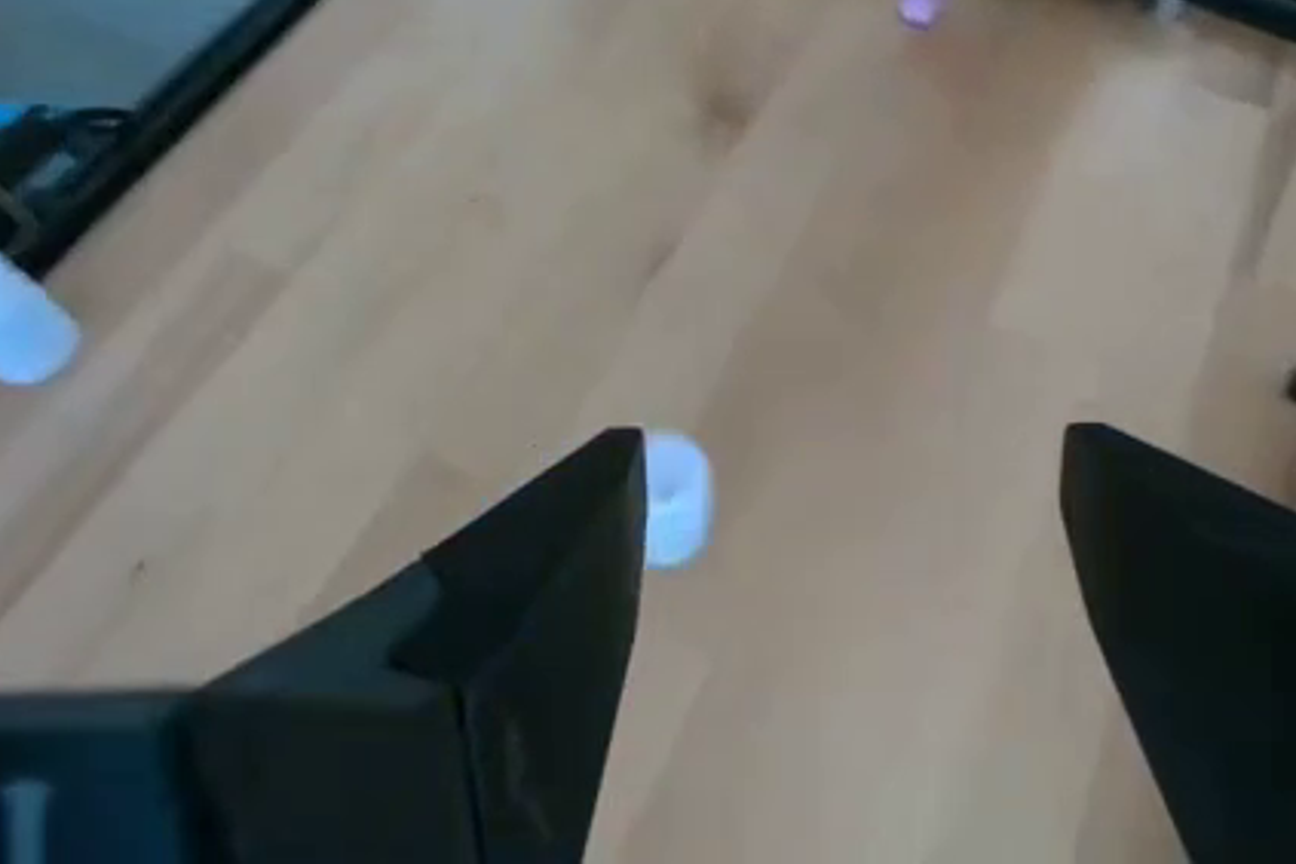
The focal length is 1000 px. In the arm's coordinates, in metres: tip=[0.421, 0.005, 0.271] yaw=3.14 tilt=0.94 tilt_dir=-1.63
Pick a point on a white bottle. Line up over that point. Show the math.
White bottle: pixel (675, 497)
Spot straight below the gripper: (748, 795)
Offset right in the image ~ -0.029 m
Offset up in the image ~ 0.081 m
Image right, in the arm's axes = (cos(yaw), sin(yaw)) = (cos(3.14), sin(3.14)) = (-1.000, 0.002)
Image up, in the arm's axes = (-sin(yaw), cos(yaw)) = (-0.002, -1.000)
Move = offset right * image right + offset up * image up = -0.029 * (-1.000, 0.002) + 0.081 * (-0.002, -1.000) = (0.029, -0.081) m
Goal = tip + move = (0.421, 0.005) + (0.029, -0.081) = (0.450, -0.076) m
Length of the move = sqrt(0.029**2 + (-0.081)**2) = 0.086 m
Lined up already (within 0.02 m)? 0.086 >= 0.02, so no
